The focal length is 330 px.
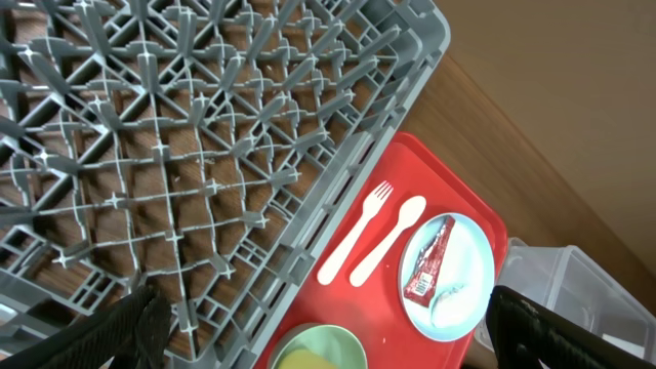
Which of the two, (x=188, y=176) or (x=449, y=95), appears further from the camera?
(x=449, y=95)

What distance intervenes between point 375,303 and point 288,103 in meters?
0.284

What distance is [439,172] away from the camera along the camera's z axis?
0.504 metres

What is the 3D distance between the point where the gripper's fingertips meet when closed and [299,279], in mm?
213

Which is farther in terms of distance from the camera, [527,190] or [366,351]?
[527,190]

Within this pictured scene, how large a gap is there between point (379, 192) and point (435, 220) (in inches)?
3.87

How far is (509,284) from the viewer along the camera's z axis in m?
0.533

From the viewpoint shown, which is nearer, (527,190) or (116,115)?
(116,115)

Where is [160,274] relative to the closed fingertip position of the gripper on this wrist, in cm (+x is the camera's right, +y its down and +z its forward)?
(-16.7, 5.4, 23.4)

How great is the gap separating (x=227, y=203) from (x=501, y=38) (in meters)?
0.438

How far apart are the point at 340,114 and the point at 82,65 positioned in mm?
273

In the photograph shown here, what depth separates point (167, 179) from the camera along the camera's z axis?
13.39 inches

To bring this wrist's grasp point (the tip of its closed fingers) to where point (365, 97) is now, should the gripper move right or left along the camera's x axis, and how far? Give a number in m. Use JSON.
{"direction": "right", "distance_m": 0.050}

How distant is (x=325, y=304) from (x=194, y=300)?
156mm

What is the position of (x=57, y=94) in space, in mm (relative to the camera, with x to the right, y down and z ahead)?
(-245, -82, 297)

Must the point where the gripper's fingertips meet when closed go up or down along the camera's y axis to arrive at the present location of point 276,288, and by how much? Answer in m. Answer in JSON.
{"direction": "down", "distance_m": 0.064}

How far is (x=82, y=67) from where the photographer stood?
30.9cm

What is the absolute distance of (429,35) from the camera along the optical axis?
16.38 inches

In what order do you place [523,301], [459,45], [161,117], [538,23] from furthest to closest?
[459,45] > [538,23] > [161,117] > [523,301]

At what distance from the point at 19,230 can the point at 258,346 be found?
229 mm

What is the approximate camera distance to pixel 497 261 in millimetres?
543

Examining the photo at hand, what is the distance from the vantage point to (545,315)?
0.237ft

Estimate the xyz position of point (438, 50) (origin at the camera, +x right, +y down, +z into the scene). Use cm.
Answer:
(13.0, -16.0, 39.3)

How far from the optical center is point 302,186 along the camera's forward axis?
40.7 cm

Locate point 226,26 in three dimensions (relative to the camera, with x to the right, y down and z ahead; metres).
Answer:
(-0.117, -0.181, 0.376)

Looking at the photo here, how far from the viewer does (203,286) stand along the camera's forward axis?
0.347 m

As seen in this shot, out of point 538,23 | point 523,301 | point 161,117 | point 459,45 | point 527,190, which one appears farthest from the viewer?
point 527,190
